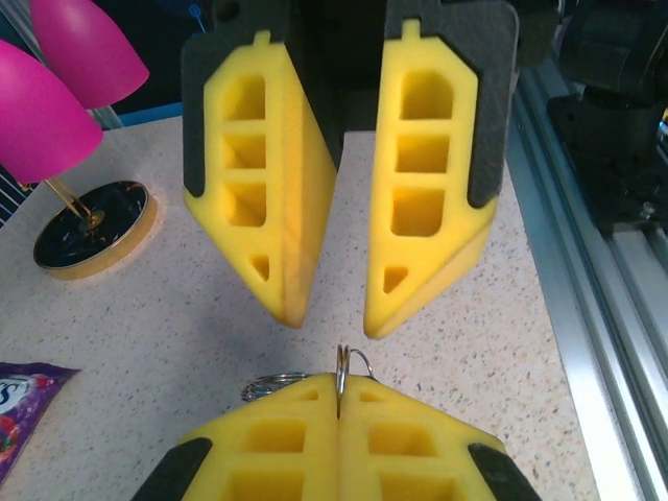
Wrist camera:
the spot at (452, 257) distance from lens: 3 inches
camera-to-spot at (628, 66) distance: 11 inches
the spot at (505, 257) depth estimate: 13 inches
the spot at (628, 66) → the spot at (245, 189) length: 13 inches
